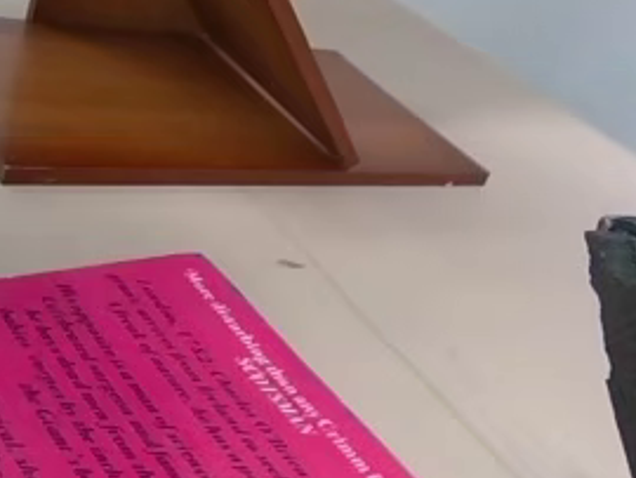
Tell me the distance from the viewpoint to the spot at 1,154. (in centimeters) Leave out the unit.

36

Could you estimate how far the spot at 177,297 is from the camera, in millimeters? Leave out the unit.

304

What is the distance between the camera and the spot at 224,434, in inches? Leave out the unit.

10

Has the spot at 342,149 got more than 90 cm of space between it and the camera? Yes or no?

No

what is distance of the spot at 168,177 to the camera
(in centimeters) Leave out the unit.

40

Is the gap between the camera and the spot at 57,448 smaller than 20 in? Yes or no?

Yes

